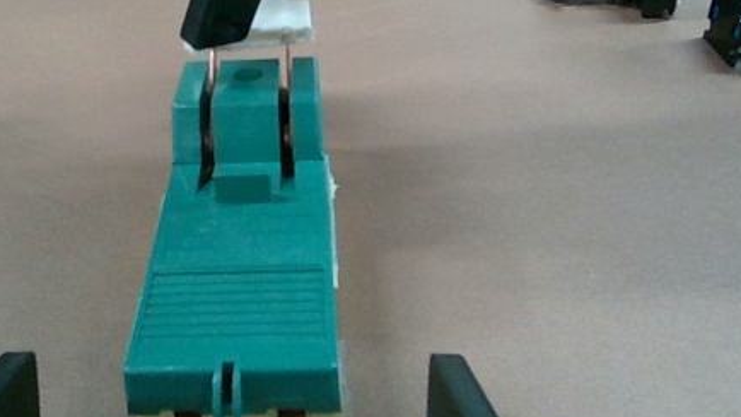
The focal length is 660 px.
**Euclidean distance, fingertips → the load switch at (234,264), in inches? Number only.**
1.5

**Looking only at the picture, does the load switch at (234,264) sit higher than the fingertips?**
yes

